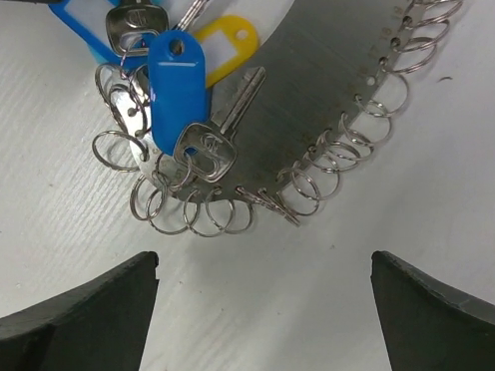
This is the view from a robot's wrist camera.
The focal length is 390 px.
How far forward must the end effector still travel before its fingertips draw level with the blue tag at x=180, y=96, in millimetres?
Around 53 millimetres
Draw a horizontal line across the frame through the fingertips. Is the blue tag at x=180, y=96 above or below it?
Above
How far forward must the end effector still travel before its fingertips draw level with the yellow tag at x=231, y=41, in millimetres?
Around 79 millimetres
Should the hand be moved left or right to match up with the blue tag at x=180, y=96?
Left
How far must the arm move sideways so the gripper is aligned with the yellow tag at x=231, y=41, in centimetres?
Left: 1.4 centimetres
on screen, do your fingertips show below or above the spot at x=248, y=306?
Above
